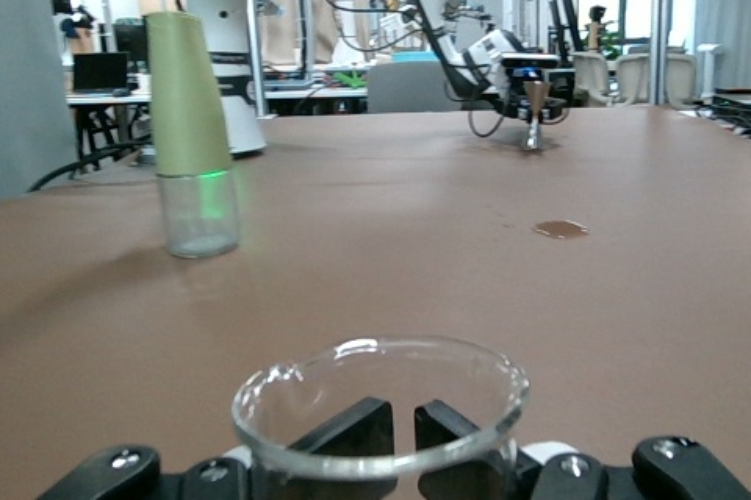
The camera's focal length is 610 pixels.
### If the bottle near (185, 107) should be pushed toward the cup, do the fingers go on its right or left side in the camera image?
Left

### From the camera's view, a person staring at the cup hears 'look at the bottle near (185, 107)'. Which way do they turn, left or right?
Left

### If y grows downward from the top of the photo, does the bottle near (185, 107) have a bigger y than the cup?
No

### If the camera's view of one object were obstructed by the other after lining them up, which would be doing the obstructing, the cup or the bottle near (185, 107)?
The cup

